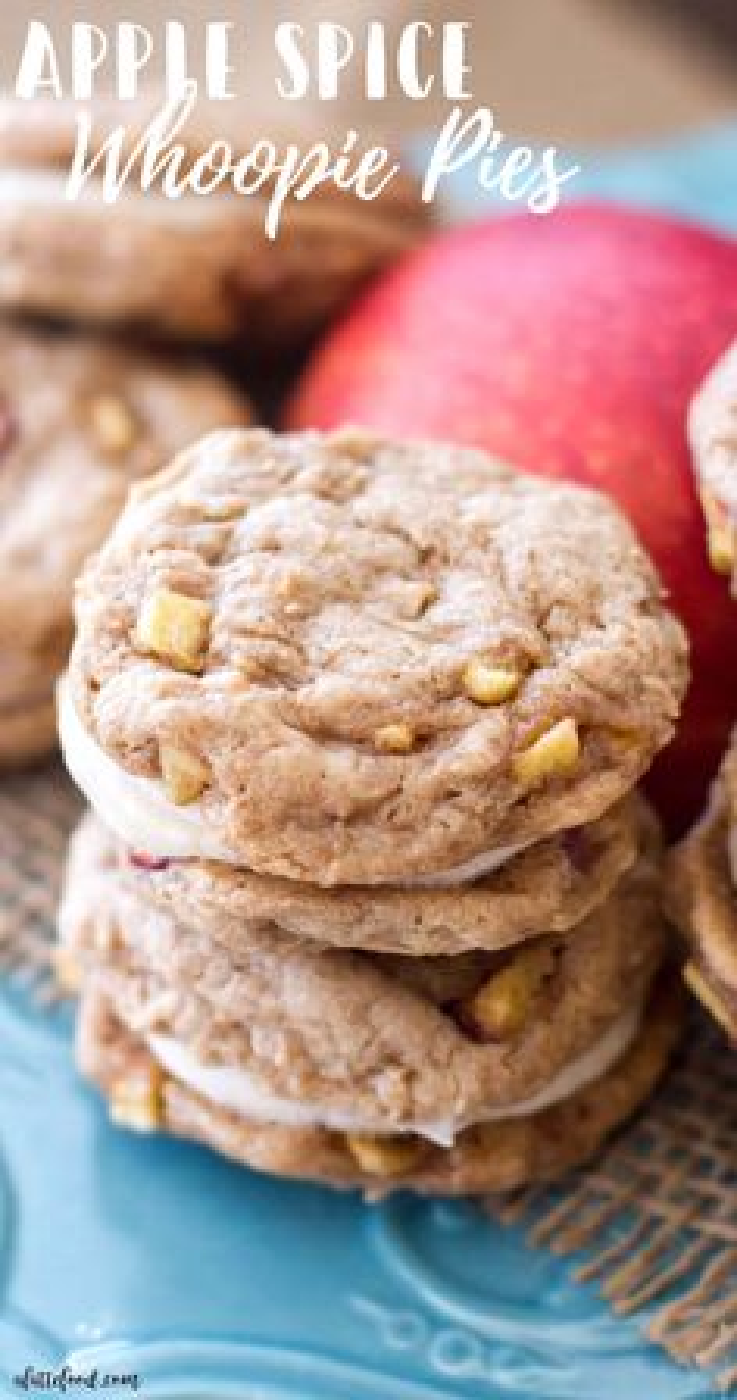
Prompt: Compute the depth of the white cream filling at x=335, y=1120 in camera coordinates. Roughly is fine.
Response: approx. 34 cm

Prompt: Compute the depth of the stacked cookie sandwich at x=366, y=814 in camera coordinates. Roughly is fine.
Response: approx. 31 cm

Prompt: Compute the depth of the cinnamon speckled cookie at x=363, y=657 in camera coordinates. Roughly is fine.
Response: approx. 32 cm

Prompt: Compute the depth of the surface at x=39, y=354 in camera coordinates. Roughly is fine.
Response: approx. 42 cm

